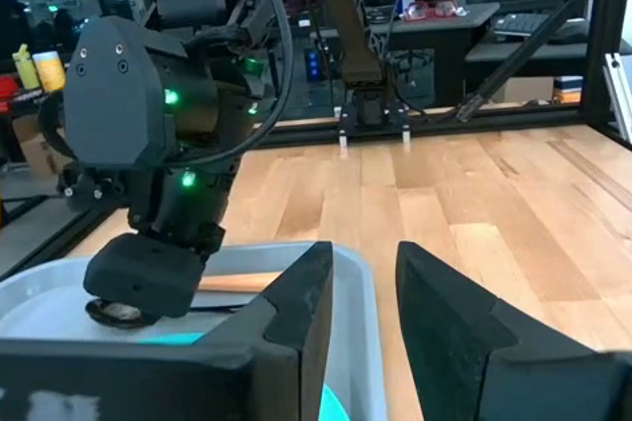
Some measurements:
Q1. Where do I need to move, side to side and up and down, to be pointing at the tray at (30,308)?
A: left 0.293 m, down 0.197 m
B: right 0.293 m, up 0.197 m
C: left 0.293 m, up 0.197 m
D: right 0.293 m, down 0.197 m
A1. A

Q2. Along the direction of approach, how far does the tray at (30,308) lie ahead of the tips?
A: 0.708 m
B: 0.147 m
C: 0.248 m
D: 0.419 m
A2. C

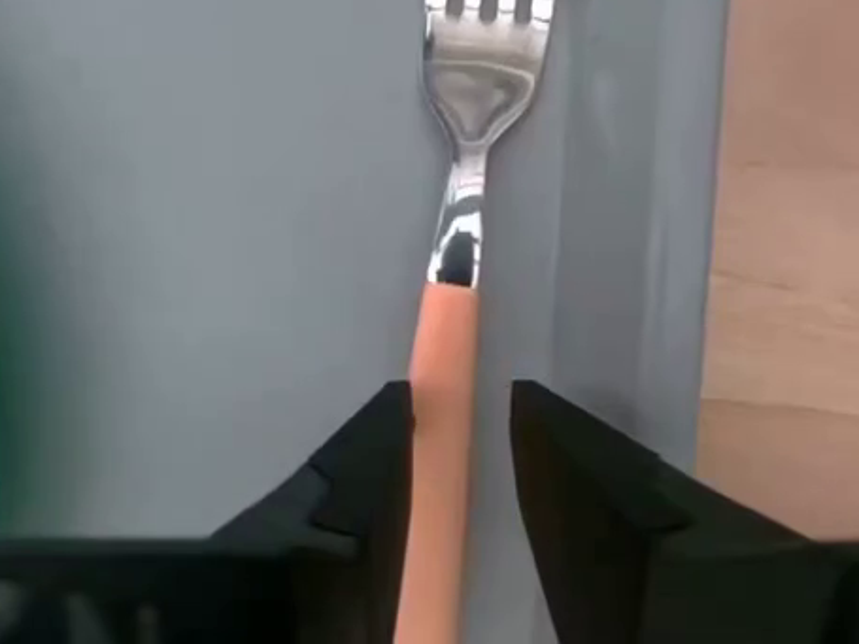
Q3. Where do I need to move, side to side and up and down, to be pointing at the fork at (482,50)?
A: right 0.003 m, down 0.060 m
B: right 0.003 m, up 0.060 m
A3. B

Q4. Along the direction of approach, how far does the fork at (482,50) lie ahead of the tips?
A: 0.027 m
B: 0.044 m
A4. A

